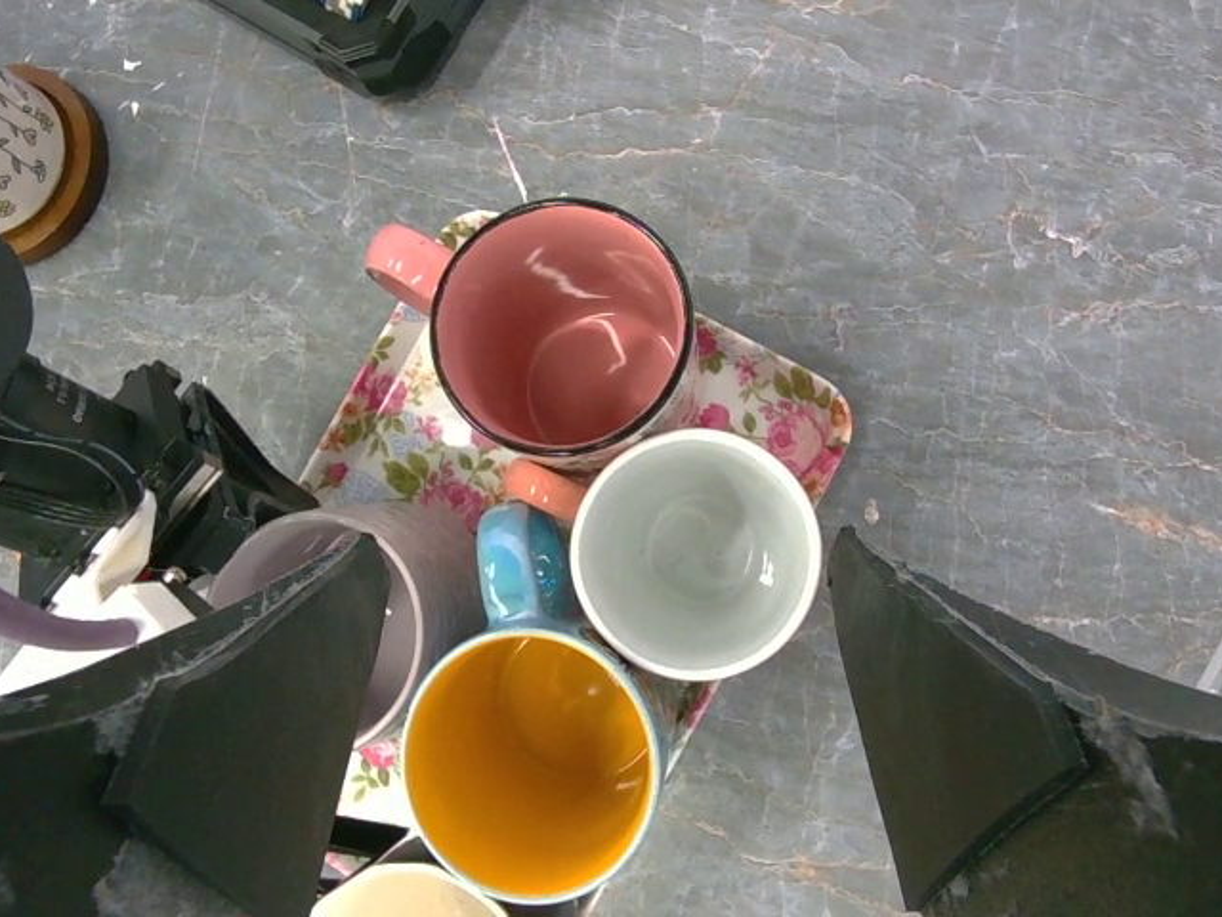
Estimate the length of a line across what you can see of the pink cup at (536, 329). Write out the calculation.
Physical size ~ 8.8 cm
Edges: (516, 208), (559, 465)
Apparent size = sqrt((559 - 516)**2 + (465 - 208)**2) = 261 px
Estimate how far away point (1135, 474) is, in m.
0.354
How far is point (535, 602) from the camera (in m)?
0.275
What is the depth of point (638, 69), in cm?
40.3
